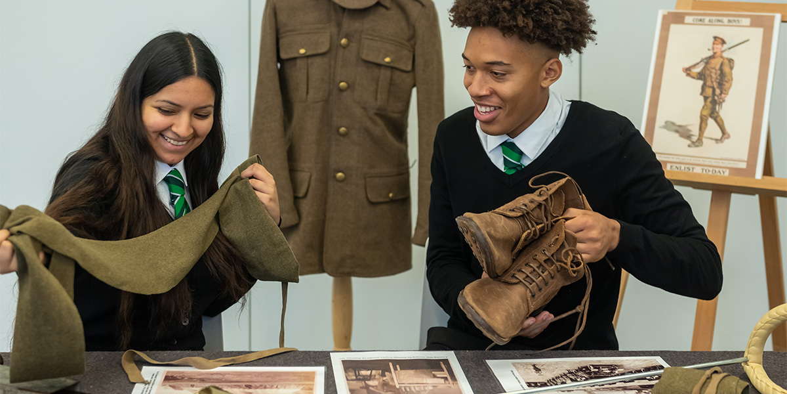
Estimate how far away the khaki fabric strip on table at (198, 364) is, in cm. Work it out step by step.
Opposite edges: (122, 356), (297, 349)
Real size ≈ 30.1 cm
Apparent size = √((297 − 122)² + (356 − 349)²) = 175 px
Focal length ≈ 650 px
Distance = focal length × real size / apparent size = 650 × 30.1 / 175 = 111.8 cm
